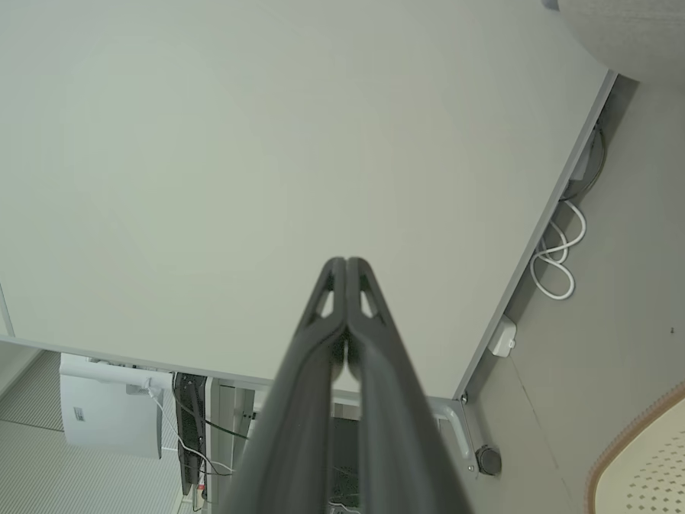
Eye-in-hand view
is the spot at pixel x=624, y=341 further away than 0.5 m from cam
yes
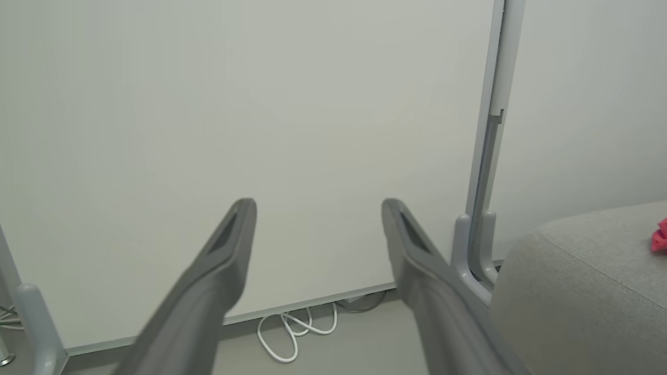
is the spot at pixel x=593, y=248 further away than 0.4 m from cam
yes
